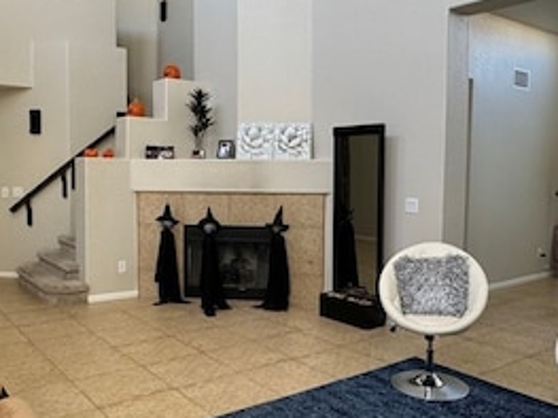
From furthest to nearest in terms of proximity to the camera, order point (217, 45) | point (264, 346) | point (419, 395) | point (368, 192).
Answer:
point (217, 45)
point (368, 192)
point (264, 346)
point (419, 395)

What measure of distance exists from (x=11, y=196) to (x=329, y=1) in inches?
183

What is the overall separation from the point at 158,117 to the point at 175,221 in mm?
1385

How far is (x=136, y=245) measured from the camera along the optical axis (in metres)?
5.95

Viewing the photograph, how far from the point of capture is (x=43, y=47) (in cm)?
686

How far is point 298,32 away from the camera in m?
6.11

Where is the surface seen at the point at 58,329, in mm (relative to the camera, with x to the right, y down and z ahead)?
(-1955, 1061, 4812)

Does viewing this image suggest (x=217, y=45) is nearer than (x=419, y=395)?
No

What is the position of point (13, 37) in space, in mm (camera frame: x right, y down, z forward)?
(-3263, -2106, 6641)

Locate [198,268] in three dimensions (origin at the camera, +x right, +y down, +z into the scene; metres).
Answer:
(-0.89, 0.64, 5.97)

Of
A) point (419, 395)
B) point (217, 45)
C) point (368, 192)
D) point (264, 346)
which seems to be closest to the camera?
point (419, 395)

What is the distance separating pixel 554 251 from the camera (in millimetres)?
7581

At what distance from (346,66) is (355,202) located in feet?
4.54

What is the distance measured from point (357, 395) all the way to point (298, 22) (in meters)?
4.13

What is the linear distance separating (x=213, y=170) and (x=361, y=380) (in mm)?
2853

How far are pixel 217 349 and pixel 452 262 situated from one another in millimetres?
1915

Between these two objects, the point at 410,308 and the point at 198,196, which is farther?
the point at 198,196

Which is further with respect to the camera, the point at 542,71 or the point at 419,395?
the point at 542,71

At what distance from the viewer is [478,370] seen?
4057mm

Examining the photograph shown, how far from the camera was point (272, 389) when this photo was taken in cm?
363

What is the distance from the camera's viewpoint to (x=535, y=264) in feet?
24.1

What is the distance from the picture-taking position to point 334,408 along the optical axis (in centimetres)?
334

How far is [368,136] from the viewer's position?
5.37 meters
